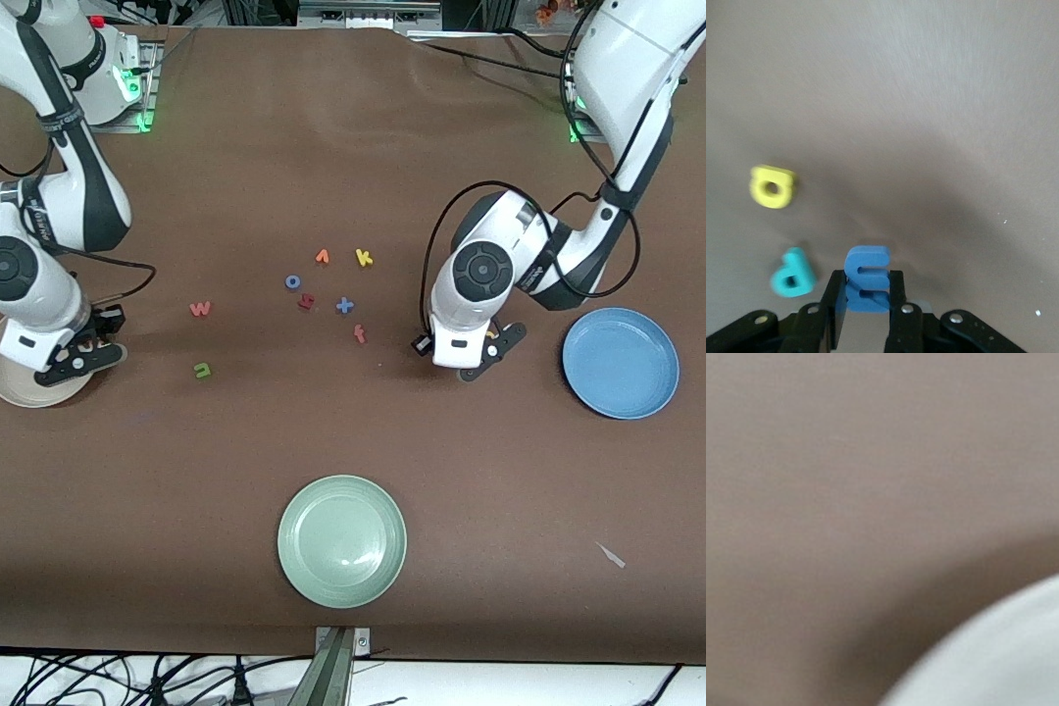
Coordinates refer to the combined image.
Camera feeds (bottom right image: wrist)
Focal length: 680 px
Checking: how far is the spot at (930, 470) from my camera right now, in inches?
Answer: ~7.7 in
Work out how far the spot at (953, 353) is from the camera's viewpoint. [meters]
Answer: ~0.193 m
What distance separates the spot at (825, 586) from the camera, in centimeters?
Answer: ~19.9 cm
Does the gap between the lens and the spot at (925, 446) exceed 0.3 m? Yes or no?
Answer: No
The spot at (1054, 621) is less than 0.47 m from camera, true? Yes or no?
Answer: Yes
